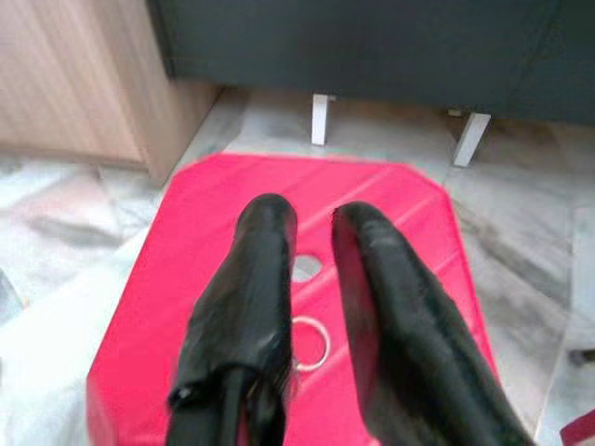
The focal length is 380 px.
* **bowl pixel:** not in frame
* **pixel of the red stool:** (204,242)
